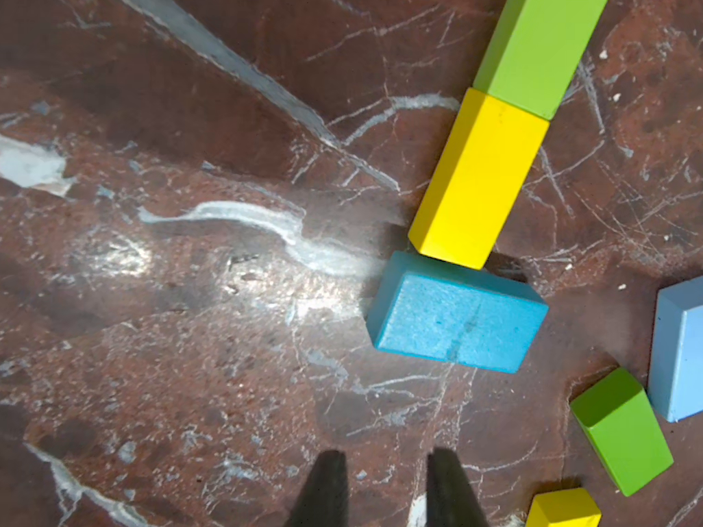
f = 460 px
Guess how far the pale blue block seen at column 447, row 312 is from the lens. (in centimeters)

15.7 cm

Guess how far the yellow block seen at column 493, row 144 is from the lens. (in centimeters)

14.0 cm

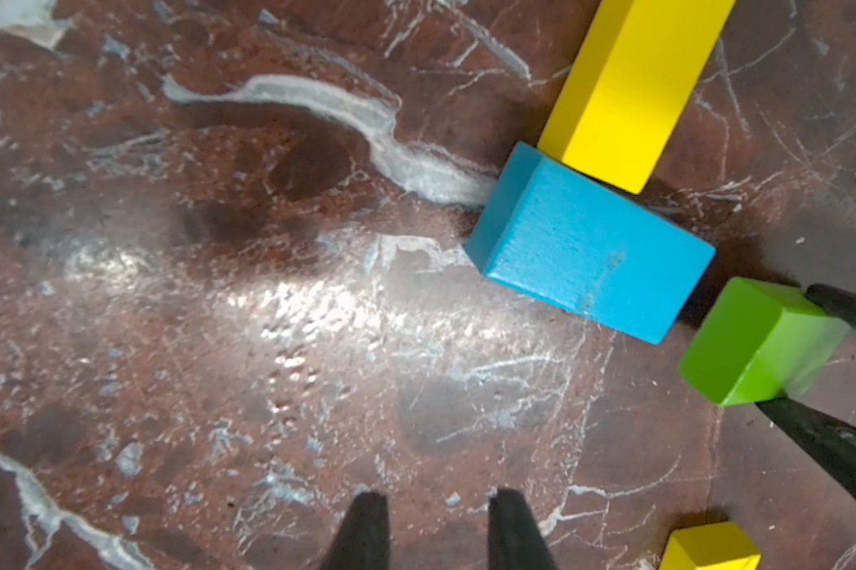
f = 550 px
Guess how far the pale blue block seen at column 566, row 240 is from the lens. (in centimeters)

12.9 cm

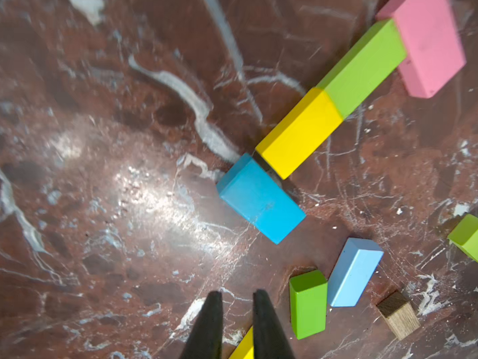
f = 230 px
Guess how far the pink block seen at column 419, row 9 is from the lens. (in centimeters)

12.3 cm

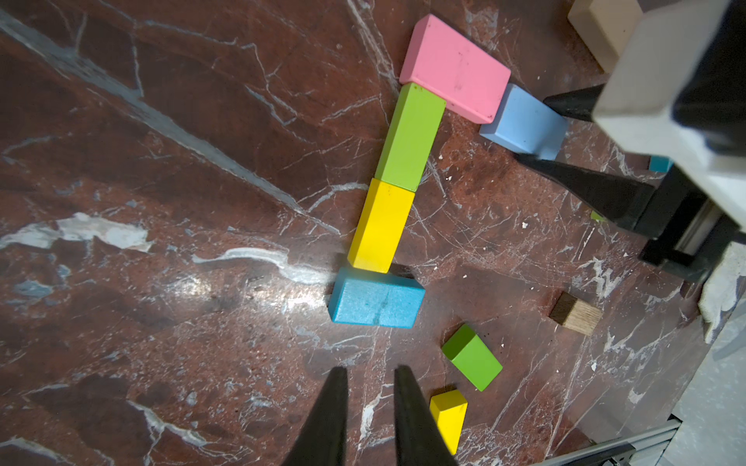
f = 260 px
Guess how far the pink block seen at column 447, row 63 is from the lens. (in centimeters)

13.8 cm

